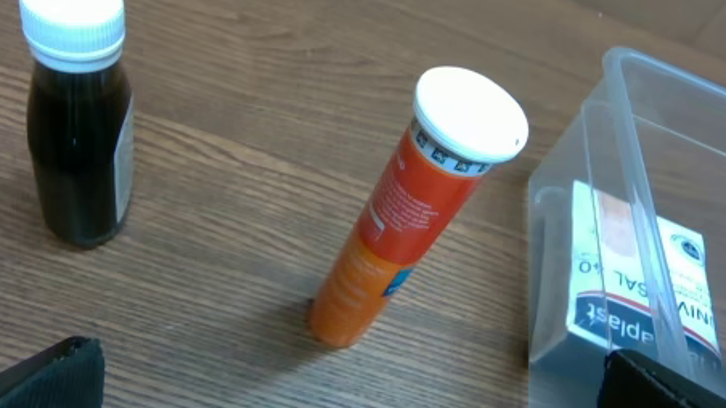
1. From the wrist camera, does the bottle located at (71,0) show up left or right of the gripper?
left
2. Would moving the gripper 70 mm in its pointing direction leave it still before the bottle located at (71,0)? (Y/N)
Y
